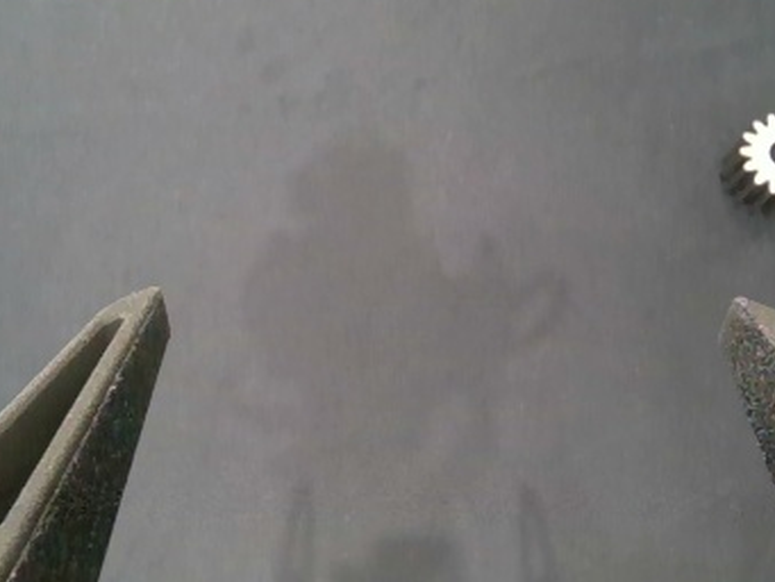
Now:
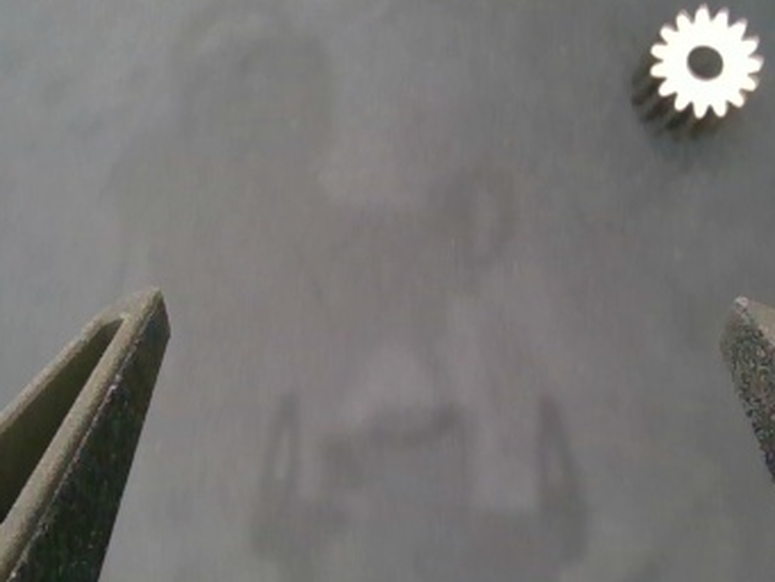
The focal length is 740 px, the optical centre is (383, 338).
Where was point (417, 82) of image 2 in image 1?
[551, 126]
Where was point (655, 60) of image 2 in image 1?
[745, 143]
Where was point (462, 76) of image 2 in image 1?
[588, 128]
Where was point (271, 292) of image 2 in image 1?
[401, 254]
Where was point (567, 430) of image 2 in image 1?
[616, 421]
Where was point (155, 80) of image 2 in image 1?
[350, 80]
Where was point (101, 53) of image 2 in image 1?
[314, 51]
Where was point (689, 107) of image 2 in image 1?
[766, 184]
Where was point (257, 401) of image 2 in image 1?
[369, 336]
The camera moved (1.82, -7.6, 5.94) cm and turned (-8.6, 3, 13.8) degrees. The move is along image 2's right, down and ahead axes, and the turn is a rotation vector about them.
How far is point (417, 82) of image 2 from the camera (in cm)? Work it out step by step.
In image 1: (551, 126)
Lens distortion: small
Corrected for the turn = (551, 126) rotated by (8.6, -3, -13.8) degrees = (448, -29)
Shift in y = -29 − 82 = -111 px
Pixels from centre = -29 − 338 = -367 px
Depth = (focal length × move down − pixels from centre × move ahead) ÷ shift = (740 × (-7.6) − (-367) × 5.94) ÷ (-111) = (-5624 − (-2179.98)) ÷ (-111) = -3444.02 ÷ (-111) = 31.0 cm
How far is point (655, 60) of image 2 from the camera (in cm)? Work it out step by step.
In image 1: (745, 143)
Lens distortion: small
Corrected for the turn = (745, 143) rotated by (8.6, -3, -13.8) degrees = (647, -56)
Shift in y = -56 − 60 = -116 px
Pixels from centre = -56 − 338 = -394 px
Depth = (focal length × move down − pixels from centre × move ahead) ÷ shift = (740 × (-7.6) − (-394) × 5.94) ÷ (-116) = (-5624 − (-2340.36)) ÷ (-116) = -3283.64 ÷ (-116) = 28.3 cm
